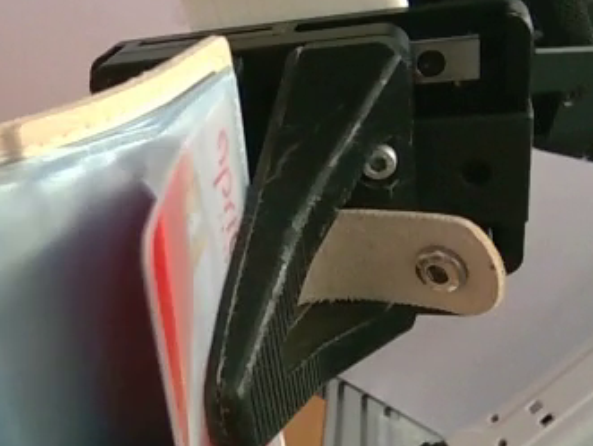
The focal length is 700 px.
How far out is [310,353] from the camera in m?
0.12

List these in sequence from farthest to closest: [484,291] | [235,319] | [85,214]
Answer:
[484,291]
[235,319]
[85,214]

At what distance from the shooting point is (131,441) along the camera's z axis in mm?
84

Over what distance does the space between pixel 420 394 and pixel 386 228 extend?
0.70 meters

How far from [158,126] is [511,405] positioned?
422 millimetres

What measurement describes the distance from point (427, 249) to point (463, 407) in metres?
0.71

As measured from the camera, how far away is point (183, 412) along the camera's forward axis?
0.277ft

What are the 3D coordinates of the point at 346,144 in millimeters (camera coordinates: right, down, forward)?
(8, -13, 122)

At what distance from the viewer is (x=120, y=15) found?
0.68 meters

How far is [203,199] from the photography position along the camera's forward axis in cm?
9.6

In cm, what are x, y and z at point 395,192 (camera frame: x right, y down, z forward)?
(1.9, -0.6, 14.2)

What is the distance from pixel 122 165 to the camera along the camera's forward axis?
3.09 inches

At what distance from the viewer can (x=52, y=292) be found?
0.231 ft

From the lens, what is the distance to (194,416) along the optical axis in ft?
0.29

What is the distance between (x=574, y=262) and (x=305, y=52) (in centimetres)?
66.1

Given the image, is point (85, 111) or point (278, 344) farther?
point (278, 344)

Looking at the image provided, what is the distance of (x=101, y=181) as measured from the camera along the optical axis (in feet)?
0.25

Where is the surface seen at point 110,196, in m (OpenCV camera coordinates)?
(-0.021, -0.003, 0.076)

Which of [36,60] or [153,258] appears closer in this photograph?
[153,258]

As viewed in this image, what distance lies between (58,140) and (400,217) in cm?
8.2

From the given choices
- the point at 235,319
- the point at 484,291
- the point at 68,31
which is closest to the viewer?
the point at 235,319

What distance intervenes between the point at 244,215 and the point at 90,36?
63.9cm

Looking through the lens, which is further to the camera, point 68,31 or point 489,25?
point 68,31
